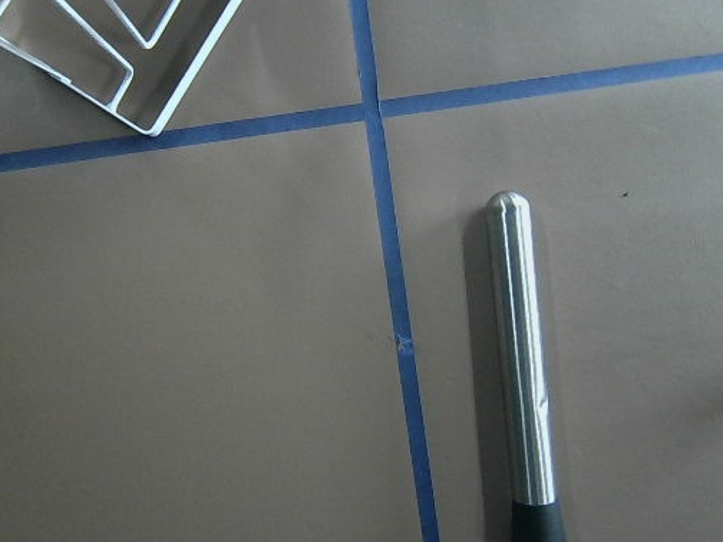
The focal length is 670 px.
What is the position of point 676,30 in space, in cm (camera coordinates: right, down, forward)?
(17.6, -13.4, 37.9)

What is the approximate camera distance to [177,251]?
0.368 metres

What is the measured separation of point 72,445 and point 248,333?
119 mm

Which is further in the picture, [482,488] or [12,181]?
[482,488]

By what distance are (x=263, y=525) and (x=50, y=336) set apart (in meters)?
0.162

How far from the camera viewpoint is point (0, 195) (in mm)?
359

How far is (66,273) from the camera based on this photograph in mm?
364

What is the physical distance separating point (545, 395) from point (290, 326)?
0.479ft

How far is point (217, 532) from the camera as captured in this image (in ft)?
1.252

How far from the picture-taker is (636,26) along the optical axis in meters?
0.378

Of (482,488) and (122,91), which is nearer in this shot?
(122,91)

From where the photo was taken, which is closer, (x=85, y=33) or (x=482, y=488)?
(x=85, y=33)

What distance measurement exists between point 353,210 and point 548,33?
146 mm

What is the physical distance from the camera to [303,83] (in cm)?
36.7

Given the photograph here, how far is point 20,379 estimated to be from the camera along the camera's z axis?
0.366 metres

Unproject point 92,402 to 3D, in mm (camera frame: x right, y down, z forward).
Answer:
(-152, 74, 370)

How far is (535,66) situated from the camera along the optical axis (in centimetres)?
37.5

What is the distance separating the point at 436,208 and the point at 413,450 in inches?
5.48

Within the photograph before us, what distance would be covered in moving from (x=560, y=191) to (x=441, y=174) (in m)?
0.068

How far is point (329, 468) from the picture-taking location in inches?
15.10

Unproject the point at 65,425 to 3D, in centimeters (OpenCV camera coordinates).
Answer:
(-16.7, 8.7, 37.0)
